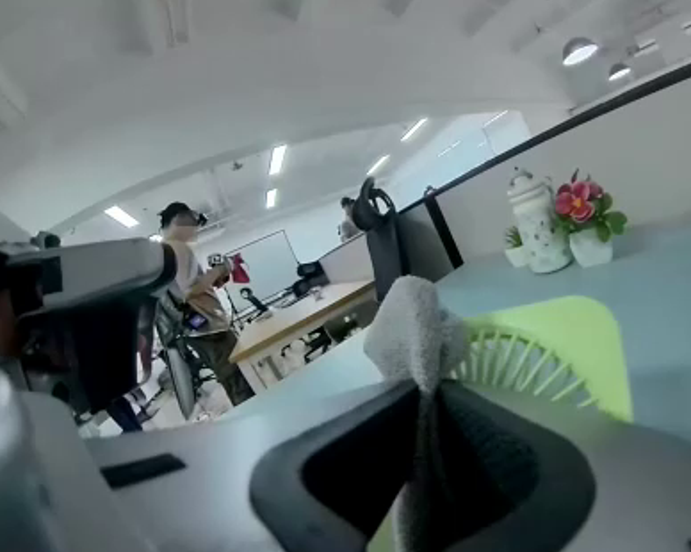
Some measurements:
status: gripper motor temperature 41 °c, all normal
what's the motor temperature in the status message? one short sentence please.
the gripper motor temperature is 41 °c.
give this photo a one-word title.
workspace
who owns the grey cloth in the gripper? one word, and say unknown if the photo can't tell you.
unknown
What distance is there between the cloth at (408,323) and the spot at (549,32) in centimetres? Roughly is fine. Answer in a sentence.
I get 534 centimetres.
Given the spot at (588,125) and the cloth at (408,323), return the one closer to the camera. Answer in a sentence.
The cloth at (408,323) sits closer.
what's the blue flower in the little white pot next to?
the flower is actually reddish-pink, and it's next to a white bottle-like container.
